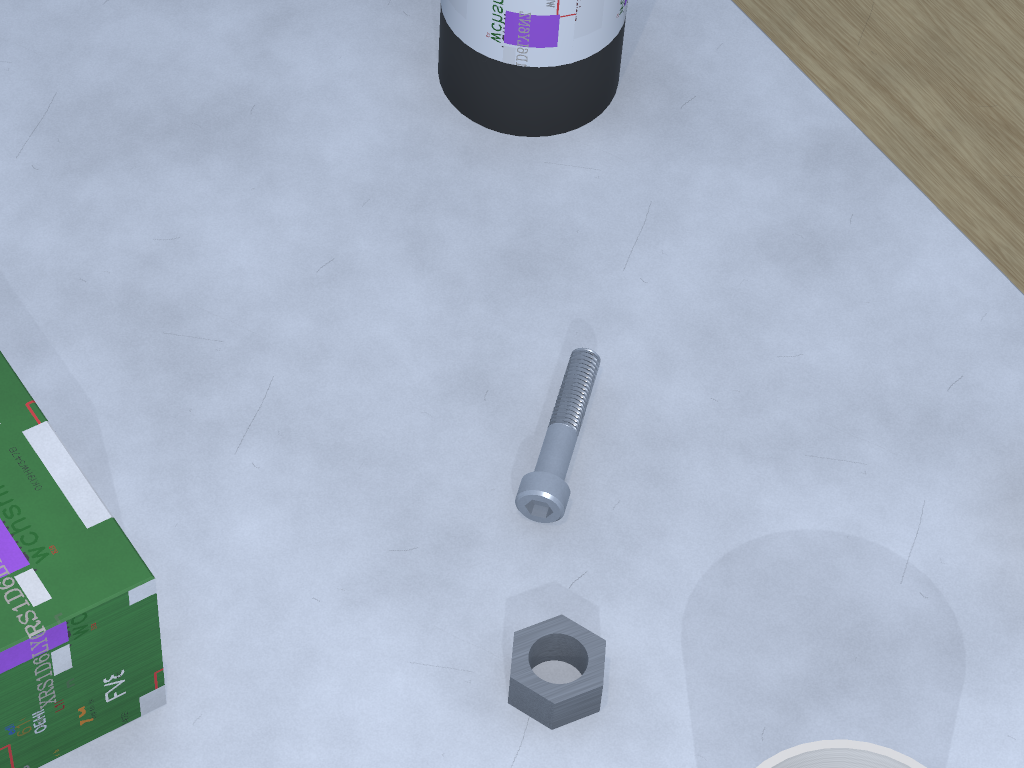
[request] Say whether the spot at pixel [125, 282] is located less than 40 centimeters from the camera that shot this.
[reply] no
[request] So how far is the spot at pixel [355, 648] from the spot at pixel [598, 412], in centimetres?
[reply] 14.0
[request] Need depth of the spot at pixel [535, 65] from the camera. I need it in centimetres.
[reply] 109.7
[request] distance the nut at [557, 647] and the bolt at [559, 442]
I need it in centimetres.
[reply] 8.6
[request] Less than 200 centimeters from the camera: is that where the nut at [557, 647] is?
[reply] yes
[request] Identify the one closer to the camera: the spot at pixel [343, 1] or the bolt at [559, 442].
[reply] bolt at [559, 442]
[request] From where this photo was taken, how far away is the spot at pixel [470, 61], in centimetres?
[reply] 110.9
